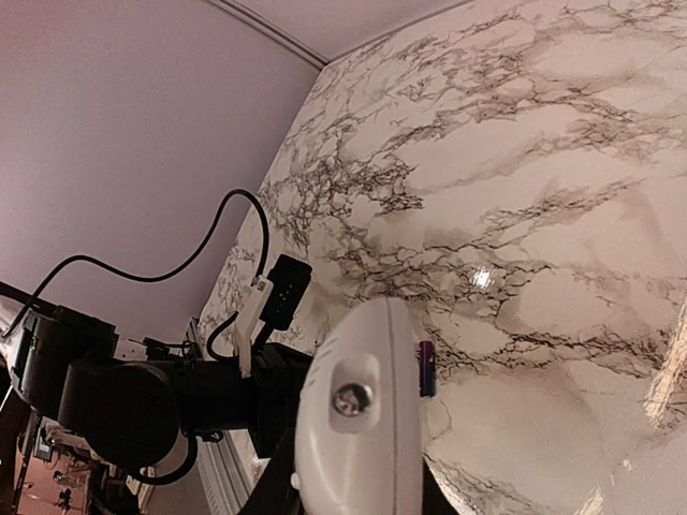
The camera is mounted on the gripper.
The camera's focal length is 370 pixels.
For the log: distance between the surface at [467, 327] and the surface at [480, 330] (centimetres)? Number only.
1.2
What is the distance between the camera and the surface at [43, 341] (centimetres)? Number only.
20.5
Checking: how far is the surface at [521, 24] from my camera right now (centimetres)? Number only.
31.4
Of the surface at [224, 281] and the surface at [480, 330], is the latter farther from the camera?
no
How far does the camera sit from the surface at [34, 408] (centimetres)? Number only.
18.9
